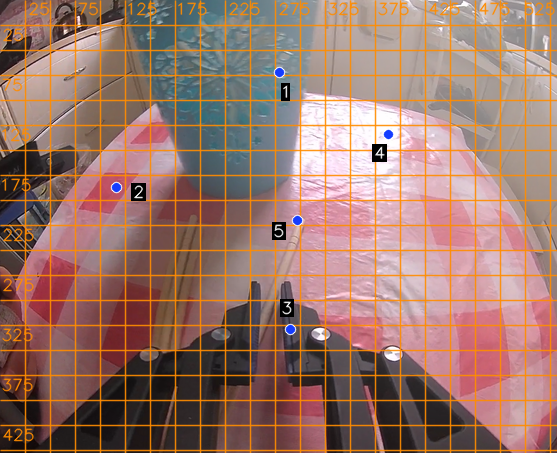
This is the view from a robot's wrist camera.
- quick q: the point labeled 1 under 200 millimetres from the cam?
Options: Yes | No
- Yes
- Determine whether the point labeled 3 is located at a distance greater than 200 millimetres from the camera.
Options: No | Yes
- No
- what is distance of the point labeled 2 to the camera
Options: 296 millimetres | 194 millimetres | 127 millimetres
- 194 millimetres
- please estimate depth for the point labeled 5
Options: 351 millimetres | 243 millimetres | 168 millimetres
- 168 millimetres
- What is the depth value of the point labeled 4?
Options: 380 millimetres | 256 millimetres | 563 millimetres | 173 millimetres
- 256 millimetres
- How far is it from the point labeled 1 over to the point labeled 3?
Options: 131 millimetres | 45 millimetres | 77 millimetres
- 131 millimetres
